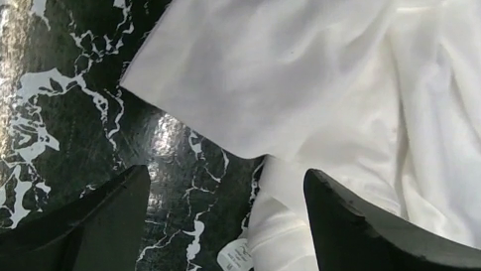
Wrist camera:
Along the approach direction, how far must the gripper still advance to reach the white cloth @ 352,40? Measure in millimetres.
around 82 mm
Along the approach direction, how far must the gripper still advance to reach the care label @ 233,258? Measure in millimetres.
around 20 mm
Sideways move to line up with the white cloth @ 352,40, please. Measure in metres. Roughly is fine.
0.06 m to the right
